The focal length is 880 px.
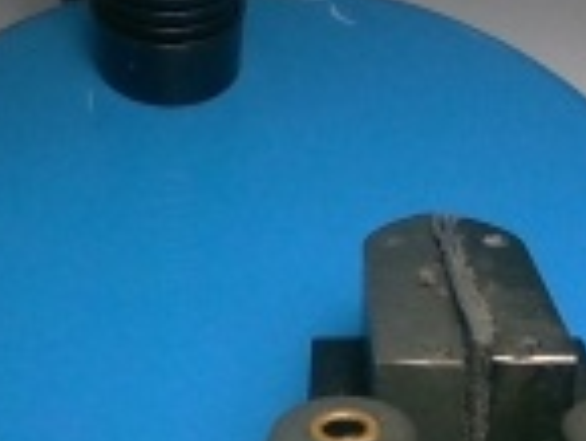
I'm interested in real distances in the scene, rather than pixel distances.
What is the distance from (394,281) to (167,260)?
4.2 centimetres

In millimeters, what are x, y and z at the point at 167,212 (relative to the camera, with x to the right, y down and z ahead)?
(-18, -1, 127)

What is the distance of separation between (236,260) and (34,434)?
3.5cm

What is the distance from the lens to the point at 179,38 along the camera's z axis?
0.137 meters

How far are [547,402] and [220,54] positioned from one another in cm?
8.6

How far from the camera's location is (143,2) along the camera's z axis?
13.3 cm

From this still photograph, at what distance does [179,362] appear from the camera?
0.110 meters

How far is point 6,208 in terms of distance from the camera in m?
0.126

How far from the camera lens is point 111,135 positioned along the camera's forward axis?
13.7 cm

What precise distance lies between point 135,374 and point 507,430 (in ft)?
0.170

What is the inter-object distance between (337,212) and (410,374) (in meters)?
0.055

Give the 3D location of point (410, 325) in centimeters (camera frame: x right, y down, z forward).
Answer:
(1.1, 1.0, 8.1)

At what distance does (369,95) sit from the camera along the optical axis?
0.479ft

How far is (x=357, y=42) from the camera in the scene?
0.156 metres

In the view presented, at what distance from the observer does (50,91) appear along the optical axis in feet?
0.470

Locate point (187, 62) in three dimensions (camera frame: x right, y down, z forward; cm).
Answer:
(-1.6, -2.4, 13.9)

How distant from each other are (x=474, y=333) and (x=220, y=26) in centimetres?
7.9

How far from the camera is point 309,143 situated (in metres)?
0.138
